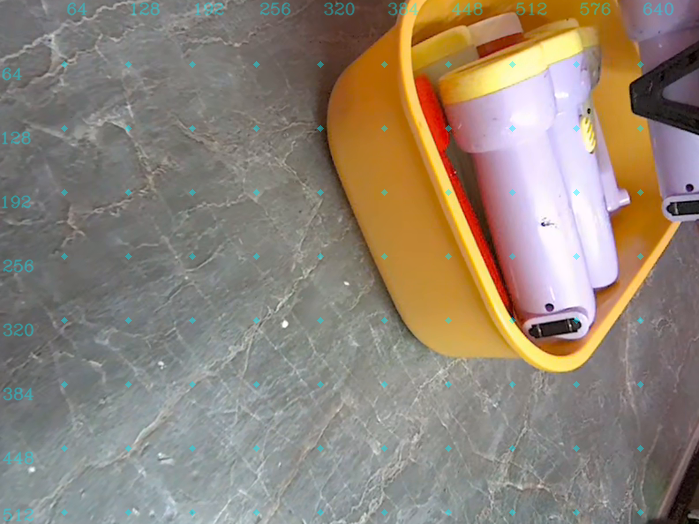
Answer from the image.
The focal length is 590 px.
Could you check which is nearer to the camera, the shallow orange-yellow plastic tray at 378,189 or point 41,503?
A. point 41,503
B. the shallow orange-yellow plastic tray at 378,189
A. point 41,503
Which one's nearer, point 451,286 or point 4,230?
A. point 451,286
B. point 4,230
B. point 4,230
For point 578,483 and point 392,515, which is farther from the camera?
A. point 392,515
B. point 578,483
B. point 578,483
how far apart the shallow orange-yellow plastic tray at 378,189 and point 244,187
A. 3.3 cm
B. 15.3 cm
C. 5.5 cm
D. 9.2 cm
C. 5.5 cm
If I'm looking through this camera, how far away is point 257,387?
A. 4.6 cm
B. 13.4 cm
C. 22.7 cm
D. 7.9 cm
C. 22.7 cm
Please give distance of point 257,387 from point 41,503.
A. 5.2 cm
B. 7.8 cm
B. 7.8 cm
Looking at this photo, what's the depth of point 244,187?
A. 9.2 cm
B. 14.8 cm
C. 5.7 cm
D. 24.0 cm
D. 24.0 cm
